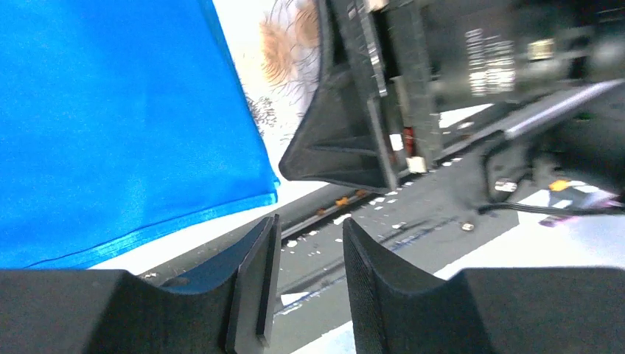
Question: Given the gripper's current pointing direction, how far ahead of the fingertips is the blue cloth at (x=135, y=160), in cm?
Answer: 6.5

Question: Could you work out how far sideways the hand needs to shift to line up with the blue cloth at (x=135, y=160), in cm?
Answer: left by 11.8

